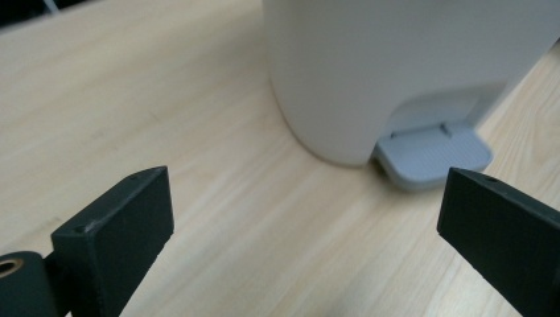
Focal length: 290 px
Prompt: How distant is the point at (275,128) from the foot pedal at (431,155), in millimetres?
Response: ~119mm.

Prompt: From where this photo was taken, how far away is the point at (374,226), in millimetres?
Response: ~188mm.

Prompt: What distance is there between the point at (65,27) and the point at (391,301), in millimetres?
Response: ~457mm.

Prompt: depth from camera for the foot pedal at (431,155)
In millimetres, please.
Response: ~185mm.

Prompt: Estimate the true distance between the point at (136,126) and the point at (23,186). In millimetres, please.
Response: ~90mm.

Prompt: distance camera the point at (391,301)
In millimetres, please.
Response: ~161mm.

